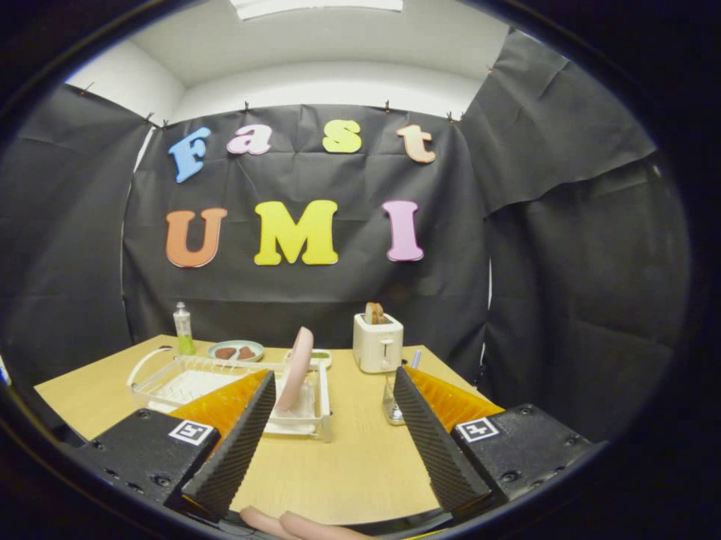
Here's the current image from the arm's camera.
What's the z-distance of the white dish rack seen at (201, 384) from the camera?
44.2 centimetres
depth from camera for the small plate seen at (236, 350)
72.8 centimetres
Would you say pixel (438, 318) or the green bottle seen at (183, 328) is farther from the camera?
pixel (438, 318)
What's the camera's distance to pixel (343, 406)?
46.9 centimetres
